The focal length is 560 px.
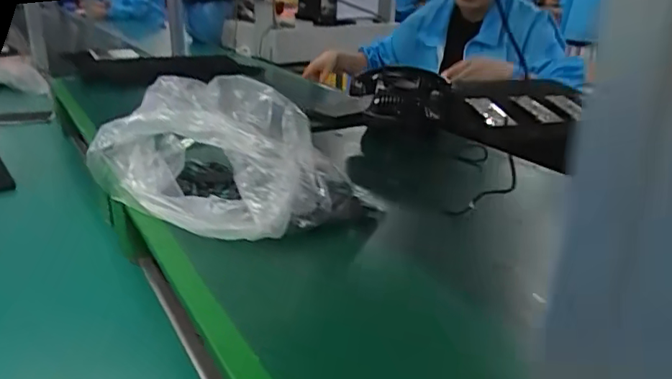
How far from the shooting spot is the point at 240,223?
498 mm

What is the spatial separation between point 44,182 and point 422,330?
0.78m

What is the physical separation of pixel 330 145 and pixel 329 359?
36.9 centimetres

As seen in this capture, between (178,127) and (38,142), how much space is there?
2.737ft

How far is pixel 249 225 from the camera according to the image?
1.621ft

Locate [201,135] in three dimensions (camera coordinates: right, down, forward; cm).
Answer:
(-12.8, -5.1, 52.6)

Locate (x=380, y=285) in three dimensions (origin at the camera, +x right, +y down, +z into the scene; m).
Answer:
(0.048, 0.104, 0.602)

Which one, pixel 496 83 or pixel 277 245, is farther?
pixel 496 83

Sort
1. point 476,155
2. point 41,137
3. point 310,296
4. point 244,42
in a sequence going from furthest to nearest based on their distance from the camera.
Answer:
point 244,42
point 41,137
point 476,155
point 310,296

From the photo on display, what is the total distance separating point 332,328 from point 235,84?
0.30 m

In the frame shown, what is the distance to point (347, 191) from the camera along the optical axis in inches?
22.47

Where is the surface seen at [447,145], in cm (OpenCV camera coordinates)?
(16.7, -6.7, 83.6)

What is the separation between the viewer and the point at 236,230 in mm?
501

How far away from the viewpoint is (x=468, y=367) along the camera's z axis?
2.053ft

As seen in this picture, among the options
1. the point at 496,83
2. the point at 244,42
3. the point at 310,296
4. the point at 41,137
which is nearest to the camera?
the point at 310,296

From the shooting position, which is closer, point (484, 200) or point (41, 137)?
point (484, 200)

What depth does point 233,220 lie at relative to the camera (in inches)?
19.79

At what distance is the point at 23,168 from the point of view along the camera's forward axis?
106.5 centimetres

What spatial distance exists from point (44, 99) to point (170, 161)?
3.777 feet

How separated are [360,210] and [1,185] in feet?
2.33

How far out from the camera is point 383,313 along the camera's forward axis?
624 mm

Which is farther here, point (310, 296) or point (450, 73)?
point (450, 73)

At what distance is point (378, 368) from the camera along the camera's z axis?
665 millimetres
